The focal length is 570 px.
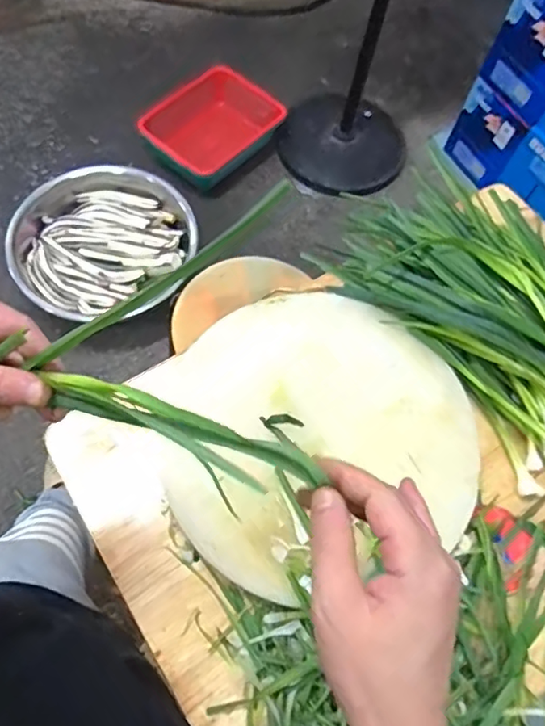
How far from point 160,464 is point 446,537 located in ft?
1.086

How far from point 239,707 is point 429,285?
51.6 cm

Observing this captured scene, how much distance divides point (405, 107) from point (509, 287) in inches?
57.17

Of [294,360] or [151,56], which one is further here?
[151,56]

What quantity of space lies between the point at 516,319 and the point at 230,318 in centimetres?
34.1

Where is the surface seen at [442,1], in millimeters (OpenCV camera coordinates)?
(577, -1228, 1941)

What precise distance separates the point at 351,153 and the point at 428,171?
0.273m

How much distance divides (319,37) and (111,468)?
185.6cm

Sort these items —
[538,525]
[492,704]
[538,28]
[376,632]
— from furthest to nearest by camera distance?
[538,28] > [538,525] > [492,704] > [376,632]

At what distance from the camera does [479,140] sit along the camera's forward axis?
1.707m

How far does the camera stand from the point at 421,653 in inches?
10.56

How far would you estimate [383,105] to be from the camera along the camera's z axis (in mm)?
1860

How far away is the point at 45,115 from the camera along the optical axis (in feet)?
5.864

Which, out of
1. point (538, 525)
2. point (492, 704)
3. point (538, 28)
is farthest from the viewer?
point (538, 28)

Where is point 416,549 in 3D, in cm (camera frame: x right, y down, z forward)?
(7.0, 9.1, 28.5)

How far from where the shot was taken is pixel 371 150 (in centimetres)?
179.9

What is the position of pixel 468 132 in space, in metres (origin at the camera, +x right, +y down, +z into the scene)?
(0.586, -0.691, 1.721)

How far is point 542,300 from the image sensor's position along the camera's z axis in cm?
68.0

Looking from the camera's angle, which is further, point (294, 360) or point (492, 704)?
point (294, 360)

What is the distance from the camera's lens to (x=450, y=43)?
6.193 ft

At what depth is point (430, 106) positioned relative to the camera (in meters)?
1.898

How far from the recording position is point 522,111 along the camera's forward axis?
5.093 feet

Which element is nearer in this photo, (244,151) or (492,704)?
(492,704)
